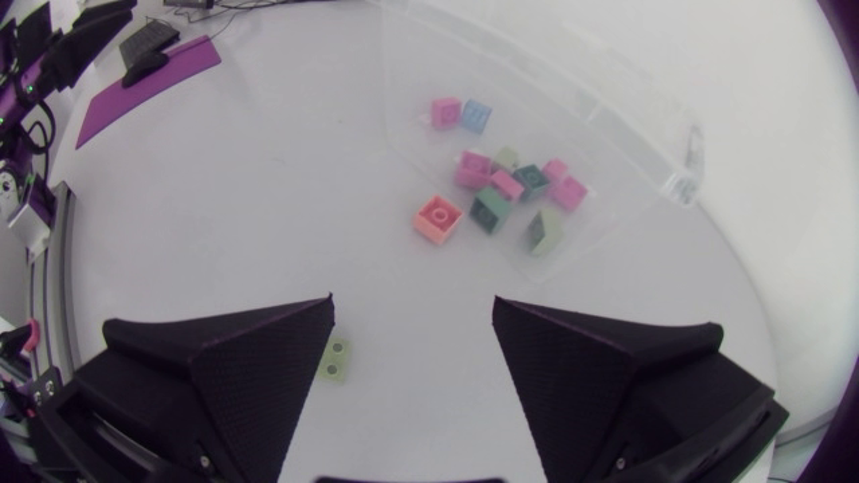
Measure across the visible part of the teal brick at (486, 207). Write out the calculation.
Physical size ≈ 3.4 cm
Edge pixels: (475, 197), (503, 222)
Size in pixels = sqrt((503 - 475)^2 + (222 - 197)^2) = 38 px
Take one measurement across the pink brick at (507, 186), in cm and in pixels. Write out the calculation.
Physical size ≈ 2.7 cm
Edge pixels: (494, 173), (519, 198)
Size in pixels = sqrt((519 - 494)^2 + (198 - 173)^2) = 35 px
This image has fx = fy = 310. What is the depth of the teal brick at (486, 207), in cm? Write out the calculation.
Distance = focal length * physical size / size in pixels = 310 * 3.4 / 38 = 27.7 cm
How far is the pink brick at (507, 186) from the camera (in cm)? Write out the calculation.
Distance = focal length * physical size / size in pixels = 310 * 2.7 / 35 = 23.9 cm
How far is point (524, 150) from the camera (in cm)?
19.0
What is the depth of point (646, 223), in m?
0.340
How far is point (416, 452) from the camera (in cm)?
17.4
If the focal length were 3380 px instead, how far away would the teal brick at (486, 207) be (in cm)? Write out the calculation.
Distance = focal length * physical size / size in pixels = 3380 * 3.4 / 38 = 302.4 cm
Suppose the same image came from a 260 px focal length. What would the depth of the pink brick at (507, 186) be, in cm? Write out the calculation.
Distance = focal length * physical size / size in pixels = 260 * 2.7 / 35 = 20.1 cm
